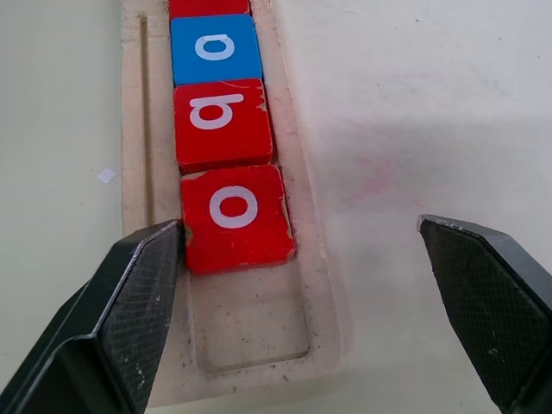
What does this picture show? Red and blue blocks with white letters sit in a row in a shallow tray on a pale surface, with dark gripper fingers on either side.
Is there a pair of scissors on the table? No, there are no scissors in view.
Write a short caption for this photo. A robot gripper hovers over a pale tray holding a row of red and blue letter blocks.
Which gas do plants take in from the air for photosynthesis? Plants take in carbon dioxide for photosynthesis.
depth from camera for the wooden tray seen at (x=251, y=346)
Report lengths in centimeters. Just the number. 9.0
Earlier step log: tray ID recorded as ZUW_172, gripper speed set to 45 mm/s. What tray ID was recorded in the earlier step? The recorded tray ID was ZUW_172.
